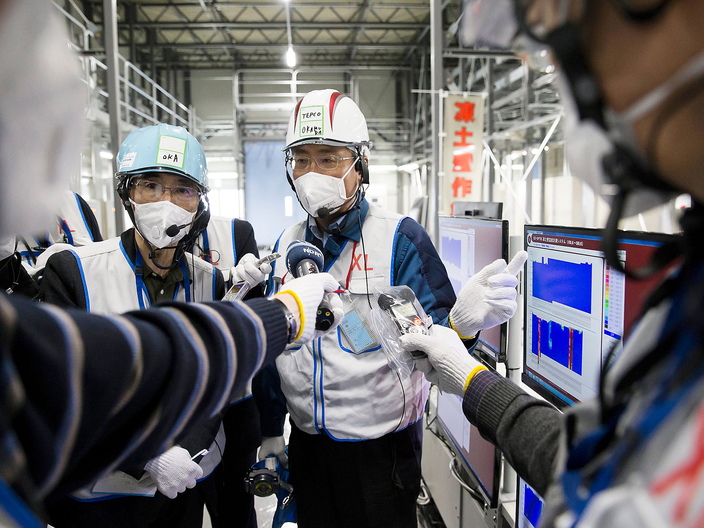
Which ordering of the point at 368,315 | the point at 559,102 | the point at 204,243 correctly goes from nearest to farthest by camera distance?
the point at 368,315 < the point at 204,243 < the point at 559,102

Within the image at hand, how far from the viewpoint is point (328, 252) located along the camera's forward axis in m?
1.65

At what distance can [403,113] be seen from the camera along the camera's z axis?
12.4 m

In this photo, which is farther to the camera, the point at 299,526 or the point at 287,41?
the point at 287,41

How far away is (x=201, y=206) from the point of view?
1741mm

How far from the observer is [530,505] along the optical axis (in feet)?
4.80

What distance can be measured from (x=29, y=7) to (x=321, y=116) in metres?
1.24

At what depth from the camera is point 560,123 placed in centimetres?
585

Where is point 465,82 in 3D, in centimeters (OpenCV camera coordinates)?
(242, -387, 906)

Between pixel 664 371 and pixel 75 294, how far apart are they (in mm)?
1656

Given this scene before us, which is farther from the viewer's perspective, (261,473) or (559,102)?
(559,102)

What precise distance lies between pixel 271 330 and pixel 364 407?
0.73 meters

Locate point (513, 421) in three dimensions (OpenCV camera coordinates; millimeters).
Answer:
(314, 307, 828)

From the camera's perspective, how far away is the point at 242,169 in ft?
29.5

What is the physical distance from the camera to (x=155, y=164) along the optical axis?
1.59 meters

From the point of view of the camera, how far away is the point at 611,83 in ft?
1.46

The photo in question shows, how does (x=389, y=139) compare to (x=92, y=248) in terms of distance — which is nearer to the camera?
(x=92, y=248)

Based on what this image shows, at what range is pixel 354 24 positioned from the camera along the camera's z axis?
9.28 meters

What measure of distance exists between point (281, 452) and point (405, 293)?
0.91 m

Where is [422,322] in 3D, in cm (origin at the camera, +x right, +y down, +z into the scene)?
(22, 18, 133)

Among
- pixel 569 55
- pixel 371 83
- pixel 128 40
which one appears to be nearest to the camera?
pixel 569 55

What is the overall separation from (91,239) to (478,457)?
2989mm

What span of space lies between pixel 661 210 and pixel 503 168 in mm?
6727
